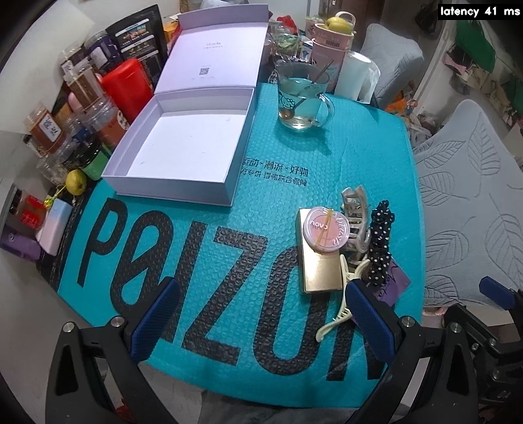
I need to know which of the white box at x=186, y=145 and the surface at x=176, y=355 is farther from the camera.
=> white box at x=186, y=145
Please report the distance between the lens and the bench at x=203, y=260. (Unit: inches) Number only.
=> 9.9
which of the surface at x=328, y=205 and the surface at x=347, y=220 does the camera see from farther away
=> surface at x=328, y=205
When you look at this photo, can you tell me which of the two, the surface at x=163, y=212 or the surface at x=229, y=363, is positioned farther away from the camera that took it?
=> surface at x=163, y=212
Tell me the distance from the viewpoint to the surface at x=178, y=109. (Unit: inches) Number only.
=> 14.2
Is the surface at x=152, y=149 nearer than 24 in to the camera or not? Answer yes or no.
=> Yes
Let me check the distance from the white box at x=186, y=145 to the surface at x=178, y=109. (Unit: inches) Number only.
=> 4.9
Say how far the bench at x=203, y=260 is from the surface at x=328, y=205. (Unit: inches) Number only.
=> 7.5
